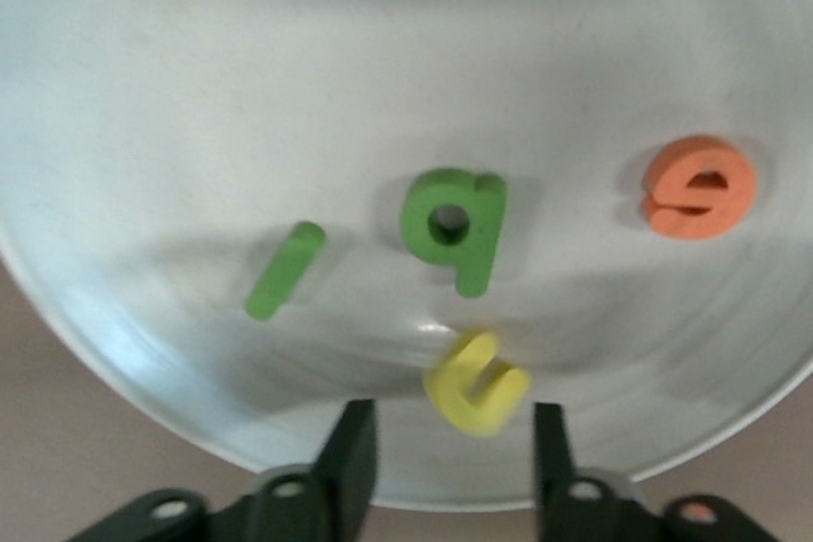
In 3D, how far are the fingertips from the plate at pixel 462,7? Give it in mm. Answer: 106
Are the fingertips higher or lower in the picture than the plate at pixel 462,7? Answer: lower
